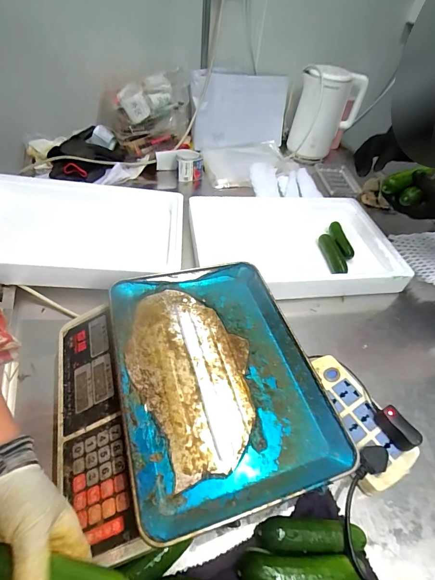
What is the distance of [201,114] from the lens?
943mm

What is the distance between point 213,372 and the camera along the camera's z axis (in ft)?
1.297

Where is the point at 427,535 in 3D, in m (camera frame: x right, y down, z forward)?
(0.262, 0.306, 0.382)

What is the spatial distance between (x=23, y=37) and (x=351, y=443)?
1.130 meters

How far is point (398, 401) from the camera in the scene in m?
0.496

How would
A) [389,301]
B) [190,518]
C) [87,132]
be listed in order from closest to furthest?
[190,518] < [389,301] < [87,132]

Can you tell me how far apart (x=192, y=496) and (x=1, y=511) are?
0.530 feet

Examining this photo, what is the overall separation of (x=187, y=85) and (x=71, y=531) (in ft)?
2.908

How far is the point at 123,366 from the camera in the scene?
14.93 inches

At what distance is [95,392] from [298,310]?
16.26 inches

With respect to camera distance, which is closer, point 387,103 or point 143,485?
point 143,485

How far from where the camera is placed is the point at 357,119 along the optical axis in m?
1.106

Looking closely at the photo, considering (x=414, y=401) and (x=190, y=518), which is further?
(x=414, y=401)

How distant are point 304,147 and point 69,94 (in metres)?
0.706

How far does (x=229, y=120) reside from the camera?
97.5cm

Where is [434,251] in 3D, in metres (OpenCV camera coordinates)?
(0.507, -0.089, 0.716)

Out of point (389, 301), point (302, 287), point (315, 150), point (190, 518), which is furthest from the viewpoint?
point (315, 150)

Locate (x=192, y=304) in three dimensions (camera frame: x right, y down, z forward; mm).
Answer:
(-38, 22, 462)

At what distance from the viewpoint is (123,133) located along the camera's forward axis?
82.4 centimetres

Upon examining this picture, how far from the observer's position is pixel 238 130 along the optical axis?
100.3cm

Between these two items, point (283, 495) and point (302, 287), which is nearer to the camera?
point (283, 495)

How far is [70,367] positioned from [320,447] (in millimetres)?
346

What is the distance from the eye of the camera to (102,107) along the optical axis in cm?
86.3
